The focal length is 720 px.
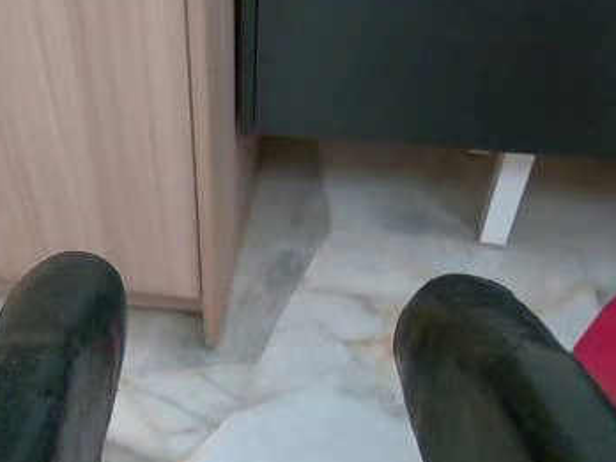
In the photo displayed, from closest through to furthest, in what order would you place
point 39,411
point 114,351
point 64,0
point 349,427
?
point 39,411 < point 114,351 < point 64,0 < point 349,427

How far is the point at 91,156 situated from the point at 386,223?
534 mm

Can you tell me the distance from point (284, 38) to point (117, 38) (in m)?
0.23

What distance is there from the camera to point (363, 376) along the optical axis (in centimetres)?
89.7

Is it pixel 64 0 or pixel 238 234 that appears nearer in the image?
pixel 64 0

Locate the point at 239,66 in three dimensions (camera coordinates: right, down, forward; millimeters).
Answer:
(-81, -188, 835)

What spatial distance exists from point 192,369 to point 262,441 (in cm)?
13.4

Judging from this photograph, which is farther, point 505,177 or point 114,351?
point 505,177

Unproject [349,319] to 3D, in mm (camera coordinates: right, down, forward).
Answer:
(52, 118, 967)

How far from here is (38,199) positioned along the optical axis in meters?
0.77

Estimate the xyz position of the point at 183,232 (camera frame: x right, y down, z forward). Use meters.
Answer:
(-0.139, 0.002, 0.783)

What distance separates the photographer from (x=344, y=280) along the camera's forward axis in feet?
3.37

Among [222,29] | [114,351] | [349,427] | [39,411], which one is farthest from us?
[349,427]

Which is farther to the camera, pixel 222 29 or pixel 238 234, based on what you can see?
pixel 238 234

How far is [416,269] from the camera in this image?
3.463ft

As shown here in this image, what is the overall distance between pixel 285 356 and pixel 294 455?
14.4cm

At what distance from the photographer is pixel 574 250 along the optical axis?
111.1 centimetres

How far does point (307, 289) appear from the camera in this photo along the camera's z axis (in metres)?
1.01

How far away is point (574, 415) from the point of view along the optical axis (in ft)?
0.23

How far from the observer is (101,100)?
0.68 meters

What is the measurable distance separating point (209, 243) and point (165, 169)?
4.12 inches

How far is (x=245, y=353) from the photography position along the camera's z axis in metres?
0.91

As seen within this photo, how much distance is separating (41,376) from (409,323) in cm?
5.6
